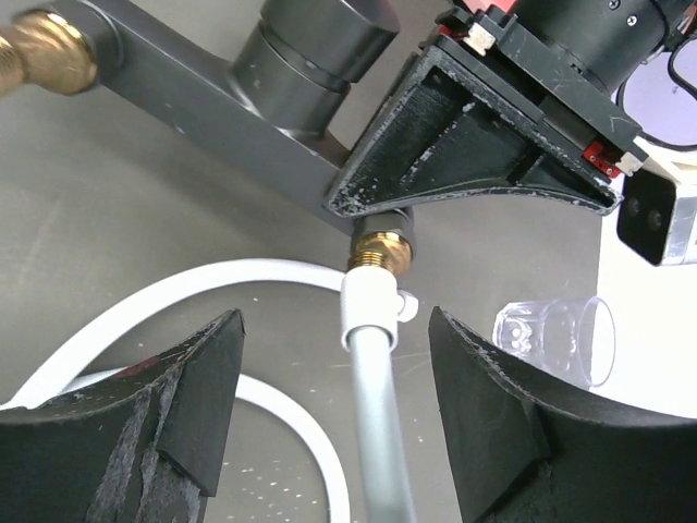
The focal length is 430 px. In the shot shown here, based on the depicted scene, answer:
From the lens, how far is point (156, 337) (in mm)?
239

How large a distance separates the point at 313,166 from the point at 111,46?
0.089 meters

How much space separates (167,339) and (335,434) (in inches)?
5.63

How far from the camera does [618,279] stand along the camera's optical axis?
62.1cm

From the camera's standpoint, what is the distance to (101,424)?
0.064 meters

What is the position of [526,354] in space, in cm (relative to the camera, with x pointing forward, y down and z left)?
(41.5, 8.7, -17.4)

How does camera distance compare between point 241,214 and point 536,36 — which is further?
point 241,214

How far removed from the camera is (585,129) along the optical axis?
0.168 m

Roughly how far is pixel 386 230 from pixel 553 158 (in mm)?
73

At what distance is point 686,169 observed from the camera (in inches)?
7.17

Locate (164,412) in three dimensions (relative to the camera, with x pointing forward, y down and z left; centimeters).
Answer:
(8.7, 3.0, 3.8)

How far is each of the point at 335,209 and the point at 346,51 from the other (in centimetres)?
6.5

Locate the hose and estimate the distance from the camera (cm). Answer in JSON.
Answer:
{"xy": [368, 332], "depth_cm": 14.5}

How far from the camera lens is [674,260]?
0.629ft

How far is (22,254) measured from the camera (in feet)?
0.666

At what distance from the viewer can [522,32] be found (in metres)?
0.145

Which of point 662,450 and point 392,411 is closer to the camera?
point 662,450

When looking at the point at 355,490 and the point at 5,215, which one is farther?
the point at 355,490
